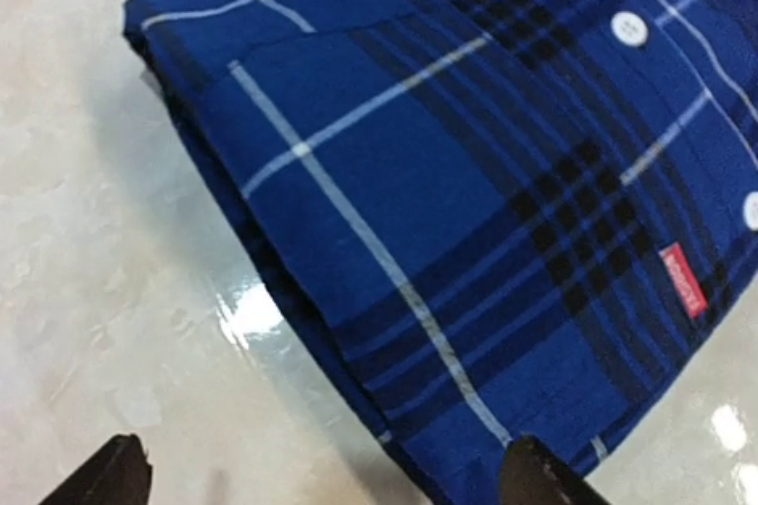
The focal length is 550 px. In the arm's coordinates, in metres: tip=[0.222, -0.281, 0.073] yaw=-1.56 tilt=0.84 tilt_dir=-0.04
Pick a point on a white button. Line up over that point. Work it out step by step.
White button: at (628, 26)
Going straight down, the gripper lands at: (312, 445)
Offset right in the image ≈ 0.106 m
Offset up in the image ≈ 0.128 m
Image right, in the arm's axes = (cos(yaw), sin(yaw)) = (cos(-1.56), sin(-1.56)) = (0.011, -1.000)
Image up, in the arm's axes = (-sin(yaw), cos(yaw)) = (1.000, 0.011)
Move = offset right × image right + offset up × image up = 0.106 × (0.011, -1.000) + 0.128 × (1.000, 0.011) = (0.129, -0.105) m
Goal = tip + move = (0.222, -0.281) + (0.129, -0.105) = (0.351, -0.386) m
Distance to move = √(0.129² + (-0.105)²) = 0.166 m
Lined up to begin with (within 0.02 m)? 0.166 ≥ 0.02, so no
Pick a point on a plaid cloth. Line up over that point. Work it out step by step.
Plaid cloth: at (492, 202)
Going straight down, the gripper lands at: (312, 445)
Offset right in the image ≈ 0.048 m
Offset up in the image ≈ 0.064 m
Image right, in the arm's axes = (cos(yaw), sin(yaw)) = (cos(-1.56), sin(-1.56)) = (0.011, -1.000)
Image up, in the arm's axes = (-sin(yaw), cos(yaw)) = (1.000, 0.011)
Move = offset right × image right + offset up × image up = 0.048 × (0.011, -1.000) + 0.064 × (1.000, 0.011) = (0.065, -0.047) m
Goal = tip + move = (0.222, -0.281) + (0.065, -0.047) = (0.287, -0.328) m
Distance to move = √(0.065² + (-0.047)²) = 0.080 m
Lined up to begin with (within 0.02 m)? 0.080 ≥ 0.02, so no
